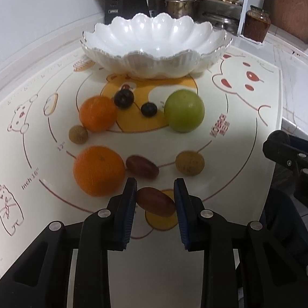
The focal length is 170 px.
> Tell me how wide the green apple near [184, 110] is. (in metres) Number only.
0.046
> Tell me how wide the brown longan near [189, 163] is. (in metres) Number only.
0.029
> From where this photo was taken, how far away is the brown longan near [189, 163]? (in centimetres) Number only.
15.1
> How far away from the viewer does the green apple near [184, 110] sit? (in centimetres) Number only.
17.2
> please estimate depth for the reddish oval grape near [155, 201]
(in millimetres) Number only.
109
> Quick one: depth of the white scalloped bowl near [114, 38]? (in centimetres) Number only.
32.1
